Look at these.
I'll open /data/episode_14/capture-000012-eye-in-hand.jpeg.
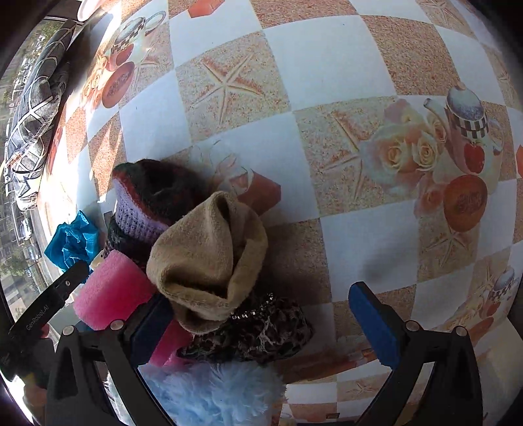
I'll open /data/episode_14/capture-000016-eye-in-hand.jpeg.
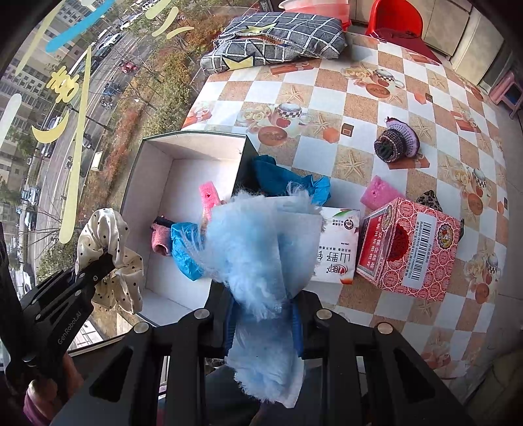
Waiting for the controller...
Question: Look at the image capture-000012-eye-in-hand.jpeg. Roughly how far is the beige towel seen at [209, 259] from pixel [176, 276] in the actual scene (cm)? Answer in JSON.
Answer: {"answer_cm": 1.6}

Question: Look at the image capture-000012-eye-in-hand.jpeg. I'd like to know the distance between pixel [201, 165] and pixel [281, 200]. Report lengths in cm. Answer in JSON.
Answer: {"answer_cm": 5.4}

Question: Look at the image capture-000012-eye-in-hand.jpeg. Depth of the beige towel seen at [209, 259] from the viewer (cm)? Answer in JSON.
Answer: {"answer_cm": 7.8}

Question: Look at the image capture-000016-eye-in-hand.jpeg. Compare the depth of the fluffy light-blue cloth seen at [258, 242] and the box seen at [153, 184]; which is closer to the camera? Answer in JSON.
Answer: {"answer": "fluffy light-blue cloth"}

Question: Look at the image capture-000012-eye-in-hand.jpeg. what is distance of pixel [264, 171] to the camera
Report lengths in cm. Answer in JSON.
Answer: {"answer_cm": 11.1}

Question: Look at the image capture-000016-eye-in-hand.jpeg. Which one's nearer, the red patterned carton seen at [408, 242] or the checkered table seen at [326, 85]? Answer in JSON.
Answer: {"answer": "red patterned carton"}

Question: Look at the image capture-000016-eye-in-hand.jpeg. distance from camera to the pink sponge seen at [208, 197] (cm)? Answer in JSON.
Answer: {"answer_cm": 24.9}

